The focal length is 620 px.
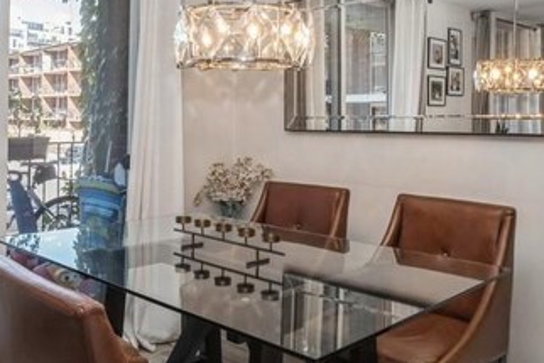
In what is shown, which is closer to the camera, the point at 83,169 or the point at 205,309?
the point at 205,309

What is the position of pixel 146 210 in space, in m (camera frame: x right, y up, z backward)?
(-0.70, -0.16, -3.38)

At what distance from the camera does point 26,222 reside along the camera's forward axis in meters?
3.15

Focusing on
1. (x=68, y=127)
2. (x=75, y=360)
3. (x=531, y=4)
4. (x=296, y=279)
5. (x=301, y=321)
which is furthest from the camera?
(x=68, y=127)

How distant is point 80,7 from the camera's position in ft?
10.8

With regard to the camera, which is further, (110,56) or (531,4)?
(110,56)

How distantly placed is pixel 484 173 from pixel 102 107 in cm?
202

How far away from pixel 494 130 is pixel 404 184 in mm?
515

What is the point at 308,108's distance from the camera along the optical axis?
352 centimetres

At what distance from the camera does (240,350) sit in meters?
3.37

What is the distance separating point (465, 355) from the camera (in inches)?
81.8

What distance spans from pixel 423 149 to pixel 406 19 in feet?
2.08

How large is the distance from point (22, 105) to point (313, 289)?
1910 mm

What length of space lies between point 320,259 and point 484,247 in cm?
64

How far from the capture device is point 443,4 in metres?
2.91

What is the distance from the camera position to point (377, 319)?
172 centimetres

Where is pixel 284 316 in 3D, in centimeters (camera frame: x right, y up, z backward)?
(3, -38, -172)

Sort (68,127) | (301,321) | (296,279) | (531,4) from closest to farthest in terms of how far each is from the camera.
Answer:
(301,321), (296,279), (531,4), (68,127)

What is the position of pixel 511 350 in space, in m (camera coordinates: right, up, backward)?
(1.05, -0.75, -2.81)

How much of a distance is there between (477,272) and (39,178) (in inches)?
86.9

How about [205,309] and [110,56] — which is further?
[110,56]

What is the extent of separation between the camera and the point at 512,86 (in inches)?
107

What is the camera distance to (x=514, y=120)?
8.89 feet
